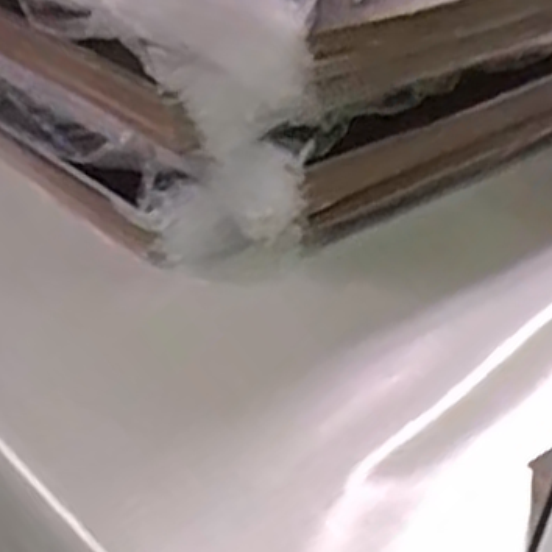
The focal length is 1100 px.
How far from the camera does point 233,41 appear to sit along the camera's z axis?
0.78m

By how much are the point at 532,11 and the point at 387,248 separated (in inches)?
8.72

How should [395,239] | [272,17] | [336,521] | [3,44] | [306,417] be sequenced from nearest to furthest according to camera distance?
1. [336,521]
2. [306,417]
3. [272,17]
4. [395,239]
5. [3,44]

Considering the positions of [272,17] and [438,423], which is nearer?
[438,423]

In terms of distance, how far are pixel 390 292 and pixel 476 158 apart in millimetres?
157

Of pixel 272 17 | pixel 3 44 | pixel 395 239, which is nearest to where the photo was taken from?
pixel 272 17

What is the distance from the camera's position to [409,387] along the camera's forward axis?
673mm

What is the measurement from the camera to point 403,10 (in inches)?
31.16

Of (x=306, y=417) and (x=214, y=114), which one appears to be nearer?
(x=306, y=417)

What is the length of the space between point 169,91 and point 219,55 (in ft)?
0.17

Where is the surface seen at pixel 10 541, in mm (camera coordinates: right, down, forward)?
(-155, 155, 646)

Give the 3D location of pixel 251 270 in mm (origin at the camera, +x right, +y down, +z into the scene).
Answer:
(-17, -4, 807)

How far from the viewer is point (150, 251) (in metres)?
0.79

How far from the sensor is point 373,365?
694mm

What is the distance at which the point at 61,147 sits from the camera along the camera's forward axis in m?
0.88

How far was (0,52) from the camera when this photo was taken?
3.079ft

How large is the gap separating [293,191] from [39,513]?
0.927ft

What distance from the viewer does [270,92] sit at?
2.526ft

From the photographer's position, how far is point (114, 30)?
84.5 centimetres

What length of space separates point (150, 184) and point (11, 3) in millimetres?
219

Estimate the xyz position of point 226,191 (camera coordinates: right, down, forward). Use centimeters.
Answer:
(-3.4, -6.0, 78.3)

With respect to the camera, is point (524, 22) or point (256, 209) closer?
point (256, 209)

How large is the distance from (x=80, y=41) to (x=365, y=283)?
27.9 cm
